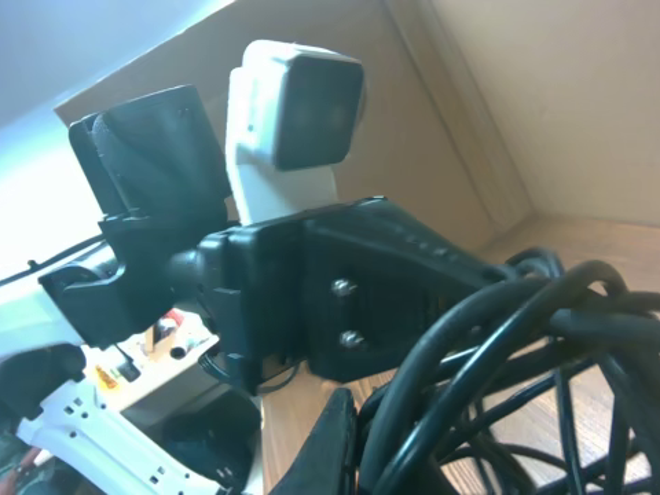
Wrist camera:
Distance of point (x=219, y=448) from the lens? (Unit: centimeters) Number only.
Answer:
211.5
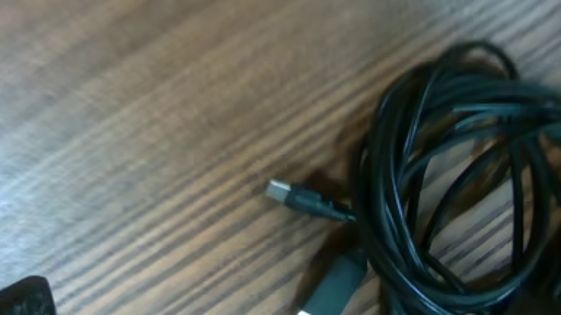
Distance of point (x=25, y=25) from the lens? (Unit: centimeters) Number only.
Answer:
15.8
